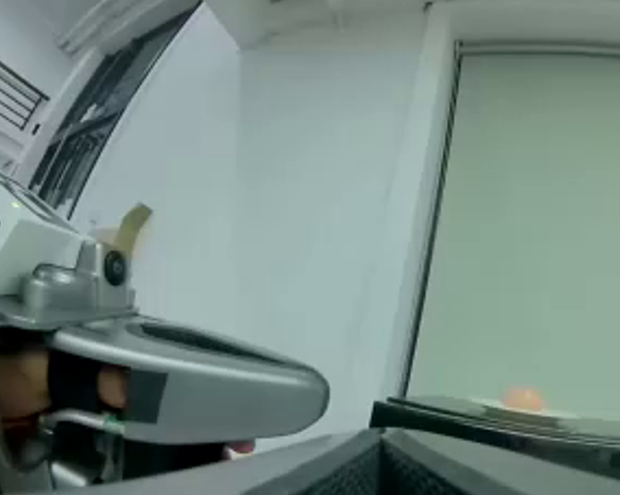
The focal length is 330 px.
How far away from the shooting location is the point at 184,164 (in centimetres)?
167.7

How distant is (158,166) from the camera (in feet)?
5.895

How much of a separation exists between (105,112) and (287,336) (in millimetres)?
3880

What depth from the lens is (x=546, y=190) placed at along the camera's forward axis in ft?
3.140

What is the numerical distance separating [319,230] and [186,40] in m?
2.390

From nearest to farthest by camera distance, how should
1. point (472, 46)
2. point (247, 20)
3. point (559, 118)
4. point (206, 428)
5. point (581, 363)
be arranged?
1. point (206, 428)
2. point (581, 363)
3. point (559, 118)
4. point (472, 46)
5. point (247, 20)

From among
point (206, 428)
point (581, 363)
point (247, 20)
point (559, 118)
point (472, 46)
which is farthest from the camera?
point (247, 20)

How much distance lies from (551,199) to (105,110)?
4457 mm

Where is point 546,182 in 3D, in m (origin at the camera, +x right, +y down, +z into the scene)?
(0.828, -0.245, 0.967)

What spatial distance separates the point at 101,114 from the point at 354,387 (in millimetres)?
4214

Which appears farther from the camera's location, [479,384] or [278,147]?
[278,147]

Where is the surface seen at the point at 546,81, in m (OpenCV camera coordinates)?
(0.983, -0.741, 1.102)

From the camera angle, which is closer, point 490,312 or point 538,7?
point 490,312

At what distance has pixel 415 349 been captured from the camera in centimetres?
97.6

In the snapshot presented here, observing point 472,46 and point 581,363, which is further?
point 472,46

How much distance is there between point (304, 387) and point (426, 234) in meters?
1.006

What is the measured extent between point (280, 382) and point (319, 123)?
133.1 centimetres

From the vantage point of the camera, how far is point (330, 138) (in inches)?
49.83

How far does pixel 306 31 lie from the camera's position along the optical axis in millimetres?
1705

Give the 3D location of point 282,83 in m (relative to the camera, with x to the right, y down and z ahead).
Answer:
(-0.155, -0.808, 1.570)

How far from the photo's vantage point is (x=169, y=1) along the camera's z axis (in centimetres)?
379.0

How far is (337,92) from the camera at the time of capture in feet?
4.470

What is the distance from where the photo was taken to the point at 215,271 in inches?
50.69
